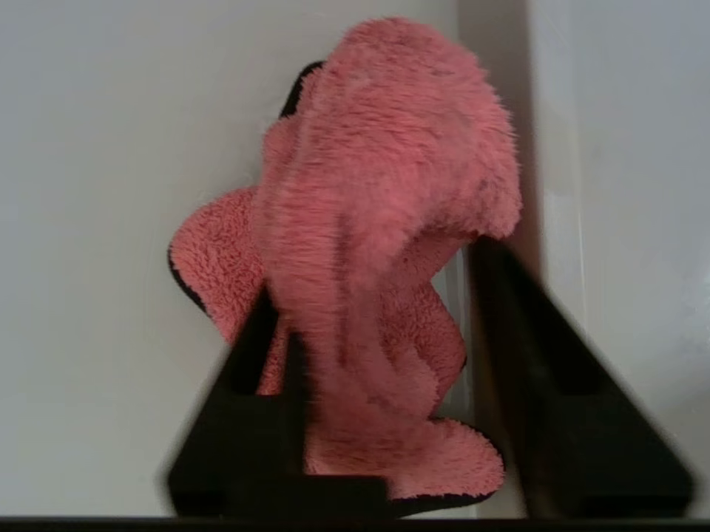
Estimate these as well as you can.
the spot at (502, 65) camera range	16.7 cm
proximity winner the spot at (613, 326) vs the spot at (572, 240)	the spot at (572, 240)
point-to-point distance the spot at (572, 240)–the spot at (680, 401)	15.4 cm
